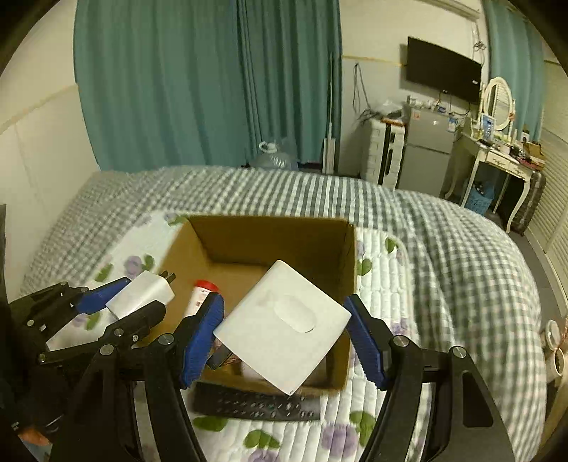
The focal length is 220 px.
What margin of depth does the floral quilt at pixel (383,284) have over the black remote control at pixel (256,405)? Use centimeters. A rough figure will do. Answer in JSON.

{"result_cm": 9}

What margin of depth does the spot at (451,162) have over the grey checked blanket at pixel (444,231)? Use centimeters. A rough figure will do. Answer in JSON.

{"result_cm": 112}

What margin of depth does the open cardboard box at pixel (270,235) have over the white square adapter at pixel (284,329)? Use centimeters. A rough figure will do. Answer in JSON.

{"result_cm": 19}

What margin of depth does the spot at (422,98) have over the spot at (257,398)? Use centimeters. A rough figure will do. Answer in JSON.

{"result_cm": 108}

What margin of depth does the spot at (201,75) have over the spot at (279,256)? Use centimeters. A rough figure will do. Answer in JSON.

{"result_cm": 83}

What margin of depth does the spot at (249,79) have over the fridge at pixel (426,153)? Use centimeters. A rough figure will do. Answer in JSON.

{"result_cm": 35}

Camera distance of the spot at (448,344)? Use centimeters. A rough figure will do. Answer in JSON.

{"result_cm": 18}

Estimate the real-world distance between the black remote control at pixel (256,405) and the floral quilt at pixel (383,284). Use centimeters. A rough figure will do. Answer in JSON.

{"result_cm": 23}

